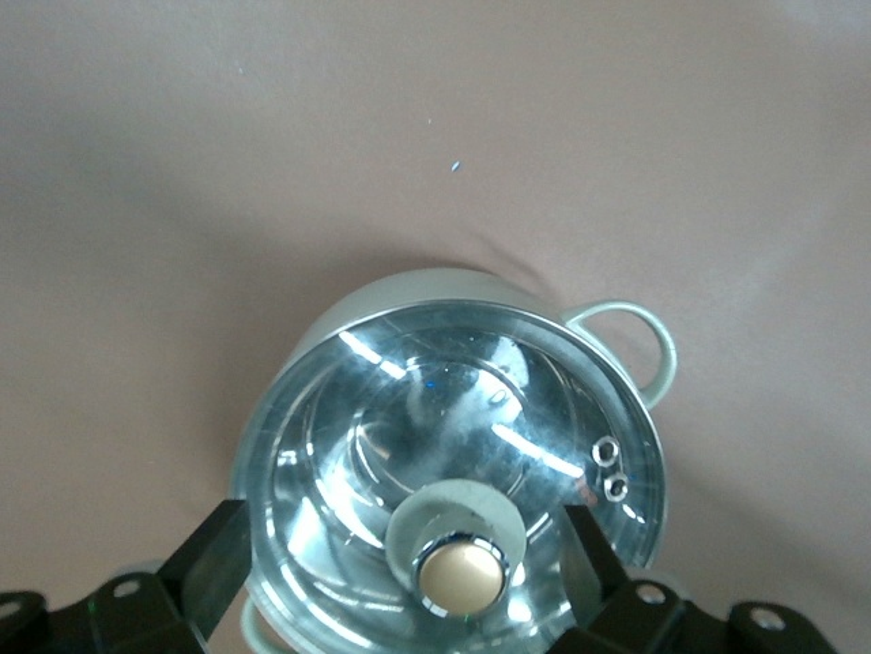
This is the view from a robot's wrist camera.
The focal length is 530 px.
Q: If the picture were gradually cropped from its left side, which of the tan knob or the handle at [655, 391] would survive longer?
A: the handle
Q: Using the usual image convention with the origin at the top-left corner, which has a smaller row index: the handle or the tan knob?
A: the handle
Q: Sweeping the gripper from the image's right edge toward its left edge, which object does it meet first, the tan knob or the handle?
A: the handle
